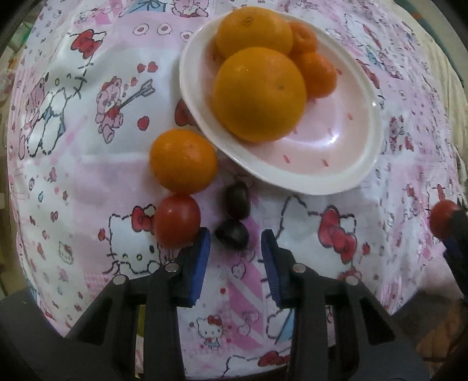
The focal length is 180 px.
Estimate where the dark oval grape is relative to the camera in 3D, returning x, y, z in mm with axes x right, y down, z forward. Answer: (-2, 30, 116)
